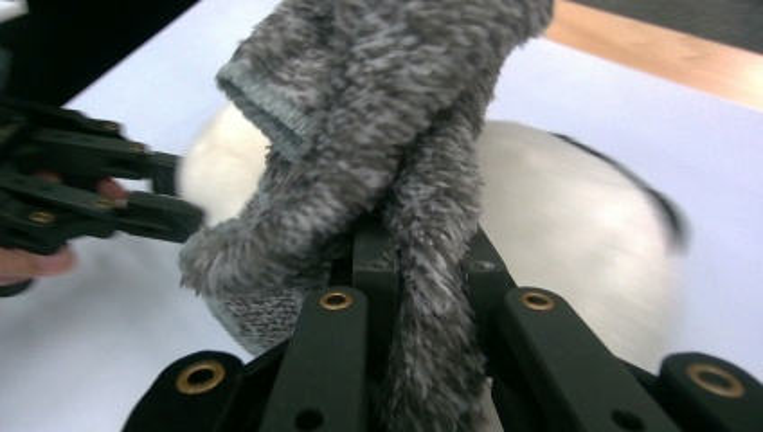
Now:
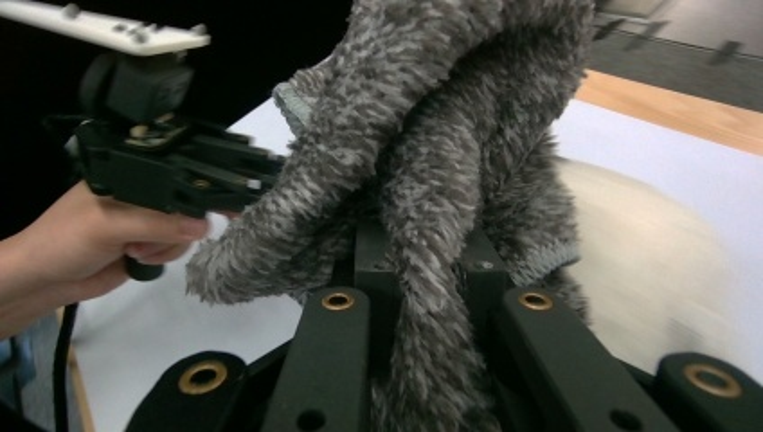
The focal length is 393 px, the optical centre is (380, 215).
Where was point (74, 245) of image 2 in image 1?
out of view
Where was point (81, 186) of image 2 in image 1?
out of view
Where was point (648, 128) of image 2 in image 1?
[602, 66]
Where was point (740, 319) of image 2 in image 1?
[695, 299]
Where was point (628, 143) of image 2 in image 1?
[579, 85]
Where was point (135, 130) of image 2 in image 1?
out of view
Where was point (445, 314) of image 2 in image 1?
moved
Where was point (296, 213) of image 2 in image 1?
moved
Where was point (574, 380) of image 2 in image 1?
on the gripper
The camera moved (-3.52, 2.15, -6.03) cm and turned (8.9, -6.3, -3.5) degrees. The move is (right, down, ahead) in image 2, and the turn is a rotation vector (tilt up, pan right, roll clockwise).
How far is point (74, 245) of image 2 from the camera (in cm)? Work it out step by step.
Match in image 1: out of view, so can't triangulate
Depth ~ 21.8 cm
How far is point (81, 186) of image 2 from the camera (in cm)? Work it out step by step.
Match in image 1: out of view, so can't triangulate
Depth ~ 22.3 cm
